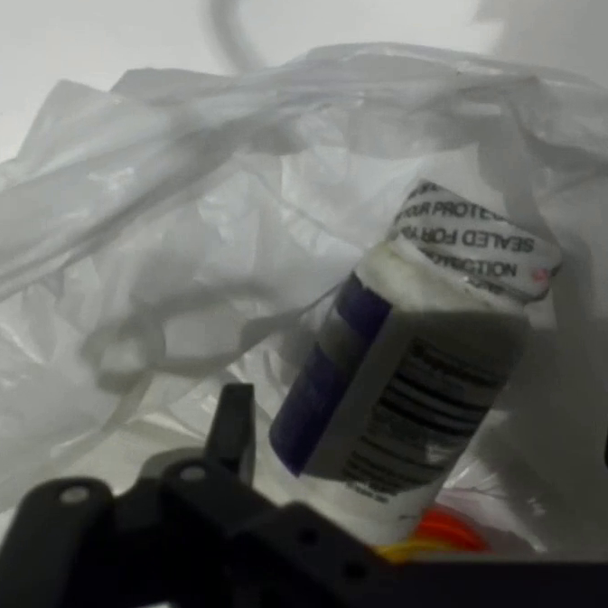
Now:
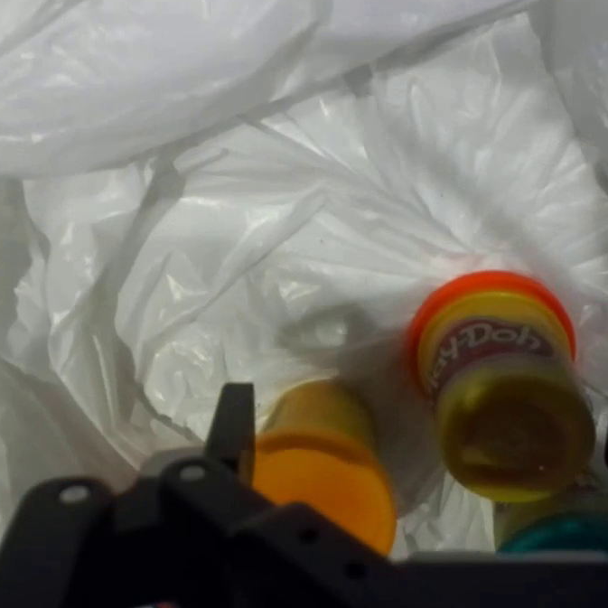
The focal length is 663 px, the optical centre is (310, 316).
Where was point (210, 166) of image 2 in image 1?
[91, 466]
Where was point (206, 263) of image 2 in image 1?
hidden
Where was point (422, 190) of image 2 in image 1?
hidden
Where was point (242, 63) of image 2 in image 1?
[85, 407]
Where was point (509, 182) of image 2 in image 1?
hidden
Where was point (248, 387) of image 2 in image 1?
on the gripper
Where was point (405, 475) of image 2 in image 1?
out of view
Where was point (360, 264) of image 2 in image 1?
hidden
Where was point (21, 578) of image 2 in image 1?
on the gripper
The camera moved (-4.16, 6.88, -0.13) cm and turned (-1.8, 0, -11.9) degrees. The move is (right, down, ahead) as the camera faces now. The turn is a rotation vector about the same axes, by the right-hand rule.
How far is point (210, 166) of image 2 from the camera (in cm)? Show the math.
In image 1: (91, 466)
Lens distortion: small
With the camera's turn undone = (91, 466) rotated by (1.8, 0, 11.9) degrees = (68, 396)
Parallax in y = 396 − 166 = 230 px
Pixels from centre = 396 − 316 = 80 px
Depth = (focal length × move down − pixels from centre × move ahead) ÷ parallax = (663 × 6.88 − 80 × (-0.13)) ÷ 230 = (4561.44 − (-10.4)) ÷ 230 = 4571.84 ÷ 230 = 19.9 cm
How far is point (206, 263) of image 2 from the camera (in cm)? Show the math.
In image 1: hidden, so can't triangulate
Depth by eye ≈ 21.2 cm
